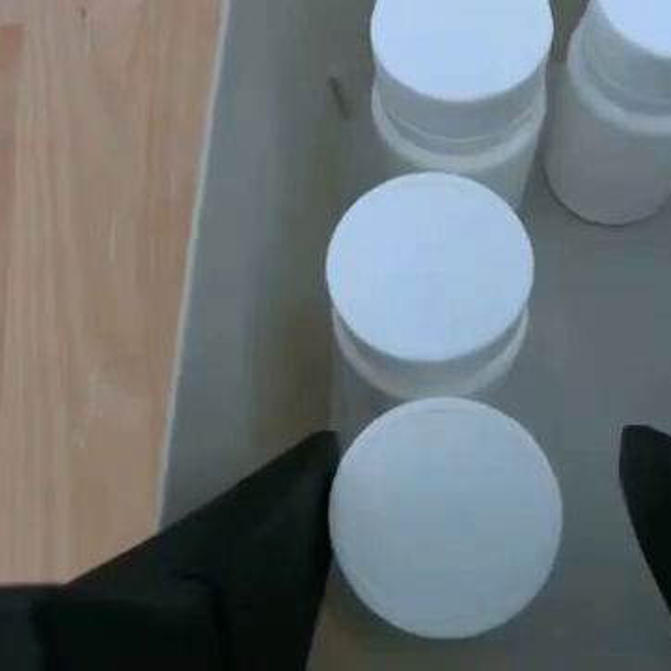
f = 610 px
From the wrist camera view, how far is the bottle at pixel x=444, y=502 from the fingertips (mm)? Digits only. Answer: 26
